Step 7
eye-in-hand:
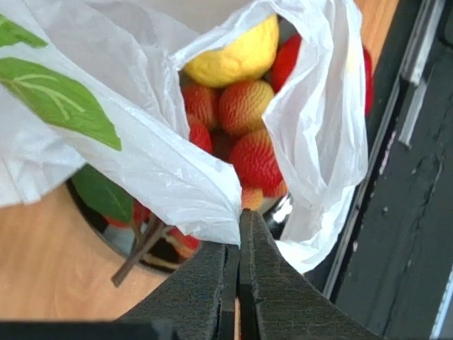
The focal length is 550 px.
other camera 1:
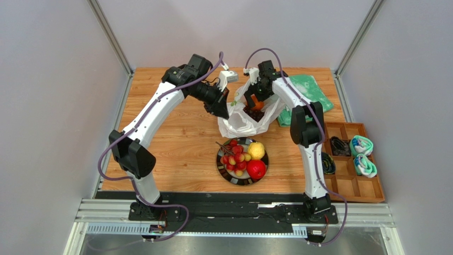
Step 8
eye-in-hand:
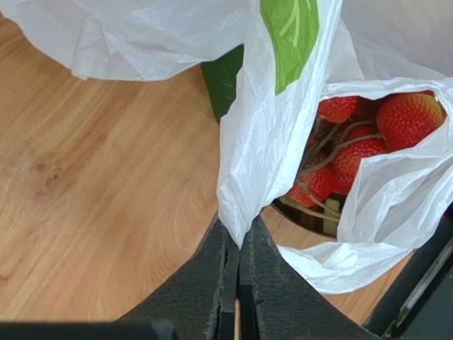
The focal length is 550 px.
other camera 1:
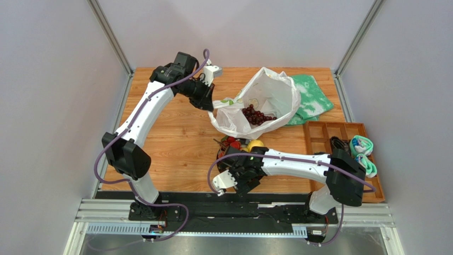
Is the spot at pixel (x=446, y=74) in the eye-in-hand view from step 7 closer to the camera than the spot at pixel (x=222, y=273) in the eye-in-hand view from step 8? nope
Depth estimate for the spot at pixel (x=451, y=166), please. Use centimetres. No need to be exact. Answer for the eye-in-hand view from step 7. 52
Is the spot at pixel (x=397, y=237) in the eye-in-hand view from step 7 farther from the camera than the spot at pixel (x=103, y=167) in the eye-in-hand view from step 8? yep
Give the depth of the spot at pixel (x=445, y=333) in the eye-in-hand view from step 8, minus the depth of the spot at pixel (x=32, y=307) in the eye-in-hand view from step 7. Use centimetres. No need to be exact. 9
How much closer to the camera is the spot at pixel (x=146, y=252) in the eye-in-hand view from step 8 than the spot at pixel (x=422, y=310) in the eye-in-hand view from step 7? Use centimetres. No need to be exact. 13
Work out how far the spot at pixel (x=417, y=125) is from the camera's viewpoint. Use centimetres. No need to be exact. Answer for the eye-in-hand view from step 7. 50
